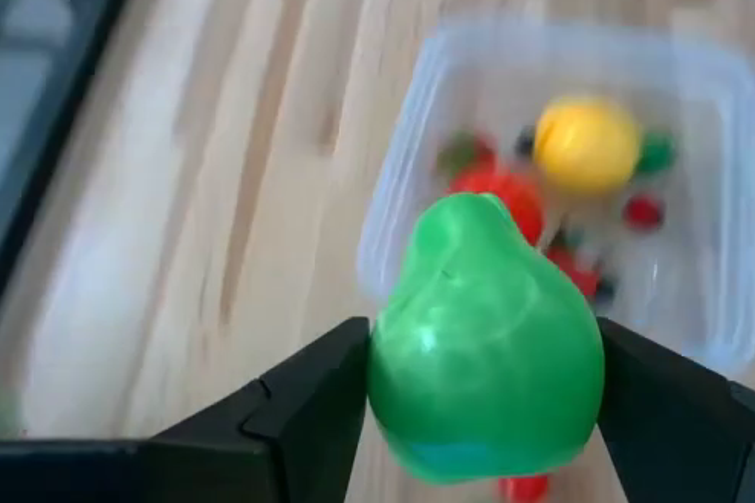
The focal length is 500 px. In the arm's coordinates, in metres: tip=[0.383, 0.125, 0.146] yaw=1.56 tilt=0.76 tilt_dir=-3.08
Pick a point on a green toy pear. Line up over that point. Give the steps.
Green toy pear: at (486, 356)
Where the gripper would land: (486, 343)
Error right in the image ≈ 0.000 m
Error up in the image ≈ -0.008 m
Image right, in the arm's axes = (cos(yaw), sin(yaw)) = (cos(1.56), sin(1.56)) = (0.011, 1.000)
Image up, in the arm's axes = (-sin(yaw), cos(yaw)) = (-1.000, 0.011)
Move = error right × image right + error up × image up = 0.000 × (0.011, 1.000) + (-0.008) × (-1.000, 0.011) = (0.008, 0.000) m
Goal = tip + move = (0.383, 0.125) + (0.008, 0.000) = (0.391, 0.125) m
Length of the move = √(0.008² + 0.000²) = 0.008 m
Lined up to begin with (within 0.02 m)? 0.008 < 0.02, so yes
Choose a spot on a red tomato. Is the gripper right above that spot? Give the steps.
Red tomato: at (523, 491)
Where the gripper would land: (486, 343)
Error right in the image ≈ 0.017 m
Error up in the image ≈ -0.035 m
Image right, in the arm's axes = (cos(yaw), sin(yaw)) = (cos(1.56), sin(1.56)) = (0.011, 1.000)
Image up, in the arm's axes = (-sin(yaw), cos(yaw)) = (-1.000, 0.011)
Move = error right × image right + error up × image up = 0.017 × (0.011, 1.000) + (-0.035) × (-1.000, 0.011) = (0.035, 0.017) m
Goal = tip + move = (0.383, 0.125) + (0.035, 0.017) = (0.418, 0.142) m
Length of the move = √(0.035² + 0.017²) = 0.039 m
Lined up (within 0.02 m)? 0.039 ≥ 0.02, so no
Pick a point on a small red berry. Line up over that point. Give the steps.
Small red berry: at (642, 214)
Where the gripper would land: (486, 343)
Error right in the image ≈ 0.096 m
Error up in the image ≈ 0.111 m
Image right, in the arm's axes = (cos(yaw), sin(yaw)) = (cos(1.56), sin(1.56)) = (0.011, 1.000)
Image up, in the arm's axes = (-sin(yaw), cos(yaw)) = (-1.000, 0.011)
Move = error right × image right + error up × image up = 0.096 × (0.011, 1.000) + 0.111 × (-1.000, 0.011) = (-0.110, 0.097) m
Goal = tip + move = (0.383, 0.125) + (-0.110, 0.097) = (0.273, 0.222) m
Length of the move = √((-0.110)² + 0.097²) = 0.147 m
Lined up to begin with (within 0.02 m)? 0.147 ≥ 0.02, so no
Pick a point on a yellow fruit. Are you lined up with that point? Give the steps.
Yellow fruit: at (587, 132)
Where the gripper would land: (486, 343)
Error right in the image ≈ 0.059 m
Error up in the image ≈ 0.137 m
Image right, in the arm's axes = (cos(yaw), sin(yaw)) = (cos(1.56), sin(1.56)) = (0.011, 1.000)
Image up, in the arm's axes = (-sin(yaw), cos(yaw)) = (-1.000, 0.011)
Move = error right × image right + error up × image up = 0.059 × (0.011, 1.000) + 0.137 × (-1.000, 0.011) = (-0.136, 0.061) m
Goal = tip + move = (0.383, 0.125) + (-0.136, 0.061) = (0.247, 0.186) m
Length of the move = √((-0.136)² + 0.061²) = 0.149 m
Lined up (within 0.02 m)? 0.149 ≥ 0.02, so no
